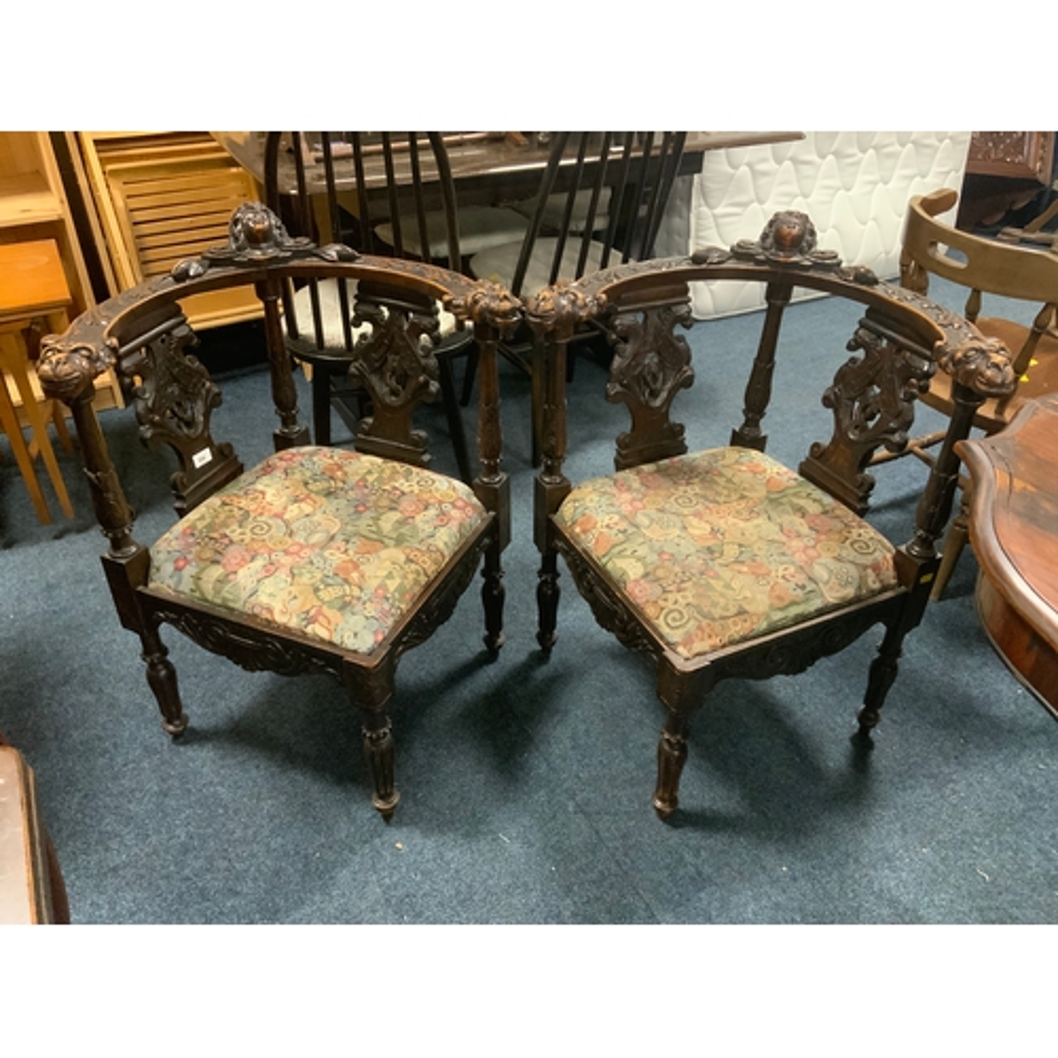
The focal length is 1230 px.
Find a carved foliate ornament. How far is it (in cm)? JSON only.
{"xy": [257, 246], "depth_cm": 216.0}
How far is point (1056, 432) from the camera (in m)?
1.837
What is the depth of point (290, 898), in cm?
207.6
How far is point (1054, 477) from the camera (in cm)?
173.9
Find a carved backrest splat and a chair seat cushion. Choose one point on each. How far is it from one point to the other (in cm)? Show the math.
Carved backrest splat: at (178, 411), depth ~ 211.9 cm
Chair seat cushion: at (724, 546), depth ~ 208.1 cm
Offset in the image plane ~ 95.9 cm
Depth offset = 211.9 - 208.1 = 3.8 cm
Straight-line distance = sqrt(offset in the image plane**2 + depth offset**2) = sqrt(95.9**2 + 3.8**2) = 96.0 cm
